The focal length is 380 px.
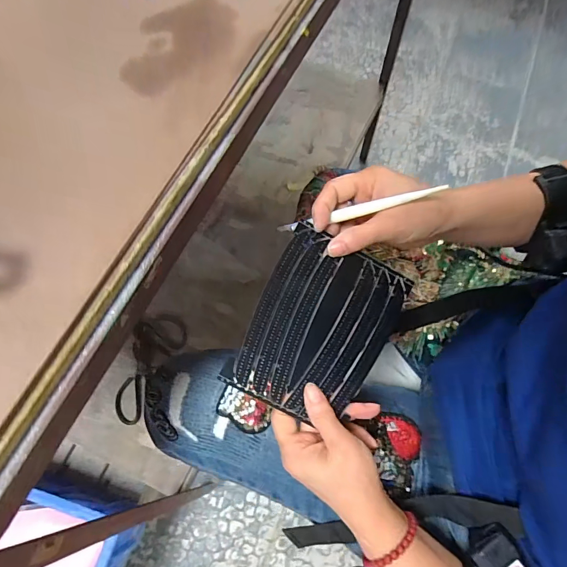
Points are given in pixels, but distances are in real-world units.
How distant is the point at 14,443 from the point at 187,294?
1.930 feet

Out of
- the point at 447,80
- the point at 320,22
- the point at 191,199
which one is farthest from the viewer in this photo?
the point at 447,80

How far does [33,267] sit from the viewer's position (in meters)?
0.242

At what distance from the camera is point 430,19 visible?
1445 millimetres

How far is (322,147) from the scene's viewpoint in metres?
0.940

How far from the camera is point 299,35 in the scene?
372mm

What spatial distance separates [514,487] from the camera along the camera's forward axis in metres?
0.285

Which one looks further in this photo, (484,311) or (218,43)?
(484,311)

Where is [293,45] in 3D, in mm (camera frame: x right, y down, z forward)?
(8, -214, 367)

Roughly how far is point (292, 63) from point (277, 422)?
326 mm

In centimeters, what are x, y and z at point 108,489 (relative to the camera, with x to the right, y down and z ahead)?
(-36.2, 43.0, 73.2)

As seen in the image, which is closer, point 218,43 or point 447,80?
point 218,43

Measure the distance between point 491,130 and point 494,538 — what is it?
134.0cm

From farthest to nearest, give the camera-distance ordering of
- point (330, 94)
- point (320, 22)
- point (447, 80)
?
1. point (447, 80)
2. point (330, 94)
3. point (320, 22)

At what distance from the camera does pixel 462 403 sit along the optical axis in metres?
0.339

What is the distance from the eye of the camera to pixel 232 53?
1.117 feet

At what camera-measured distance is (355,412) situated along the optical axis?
0.325 meters

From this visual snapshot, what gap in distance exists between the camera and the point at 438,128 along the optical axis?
50.60 inches

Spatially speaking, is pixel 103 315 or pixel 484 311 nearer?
pixel 103 315

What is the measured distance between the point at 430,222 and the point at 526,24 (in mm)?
1654

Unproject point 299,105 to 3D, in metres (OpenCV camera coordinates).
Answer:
(0.037, -0.430, 0.975)

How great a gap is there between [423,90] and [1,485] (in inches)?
59.30
